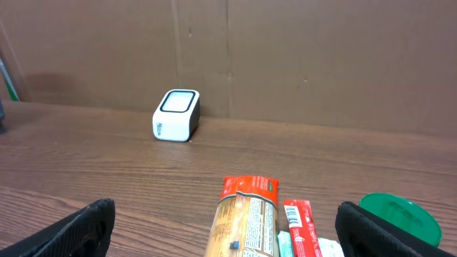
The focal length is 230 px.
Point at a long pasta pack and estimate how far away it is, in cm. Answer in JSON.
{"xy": [243, 234], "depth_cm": 25.8}
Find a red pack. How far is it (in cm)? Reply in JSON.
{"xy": [303, 235], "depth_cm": 25.0}
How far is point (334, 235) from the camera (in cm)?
29.6
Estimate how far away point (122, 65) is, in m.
0.685
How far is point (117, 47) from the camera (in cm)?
66.5
